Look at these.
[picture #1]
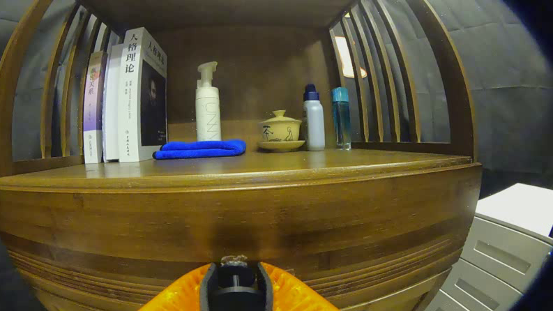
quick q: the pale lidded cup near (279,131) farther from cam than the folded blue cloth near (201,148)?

yes

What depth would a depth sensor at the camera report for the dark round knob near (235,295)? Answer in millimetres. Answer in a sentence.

In camera coordinates, the dark round knob near (235,295) has a depth of 103 mm.

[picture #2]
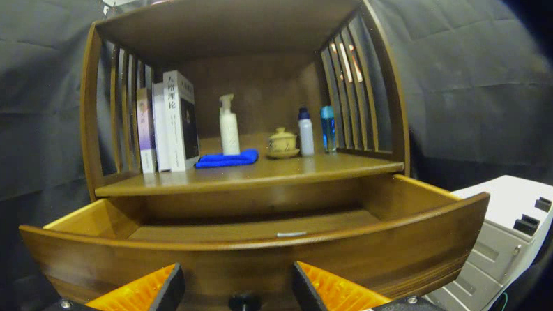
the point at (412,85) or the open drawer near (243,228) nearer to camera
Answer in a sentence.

The point at (412,85) and the open drawer near (243,228) differ in depth, and the closer of them is the open drawer near (243,228).

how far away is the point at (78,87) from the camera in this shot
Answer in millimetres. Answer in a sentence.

From where the picture was taken, the point at (78,87) is about 681 mm away.

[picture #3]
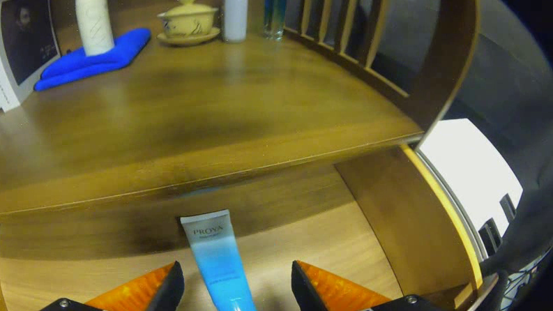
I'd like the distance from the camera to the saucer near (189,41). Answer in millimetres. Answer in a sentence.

Looking through the camera, the saucer near (189,41) is about 243 mm away.

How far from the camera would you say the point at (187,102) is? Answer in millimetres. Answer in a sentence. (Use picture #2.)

From where the picture was taken, the point at (187,102) is about 554 mm away.

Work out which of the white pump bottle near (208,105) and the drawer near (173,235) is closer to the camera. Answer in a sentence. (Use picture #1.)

Comparing the white pump bottle near (208,105) with the drawer near (173,235), the nearer to the camera is the drawer.

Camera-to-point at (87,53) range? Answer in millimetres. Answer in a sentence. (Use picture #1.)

Looking through the camera, the point at (87,53) is about 267 mm away.

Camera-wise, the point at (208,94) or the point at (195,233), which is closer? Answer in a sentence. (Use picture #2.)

Of the point at (208,94) and the point at (195,233), the one in front from the camera's view is the point at (195,233).

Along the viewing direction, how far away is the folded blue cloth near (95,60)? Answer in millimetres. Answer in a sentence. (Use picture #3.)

Along the camera's viewing axis, the folded blue cloth near (95,60) is 176 mm out.

